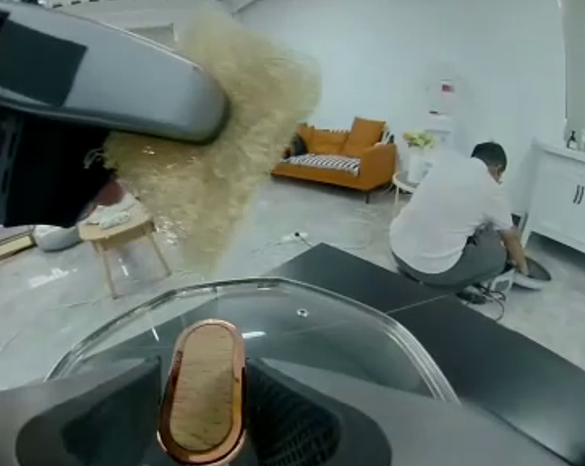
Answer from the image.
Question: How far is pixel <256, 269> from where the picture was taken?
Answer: 61.4 in

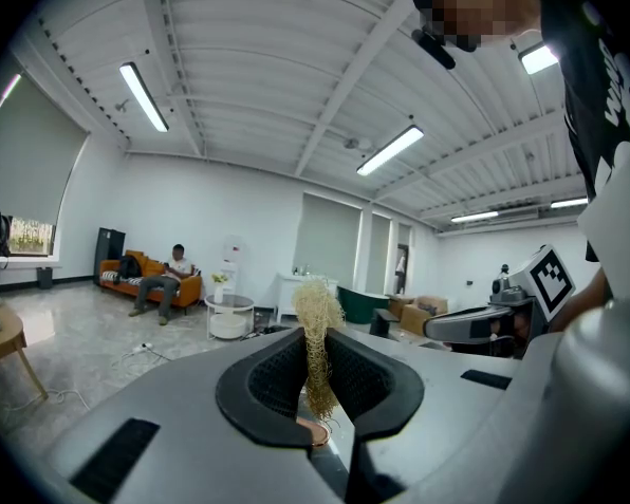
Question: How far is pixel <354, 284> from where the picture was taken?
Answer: 143.3 in

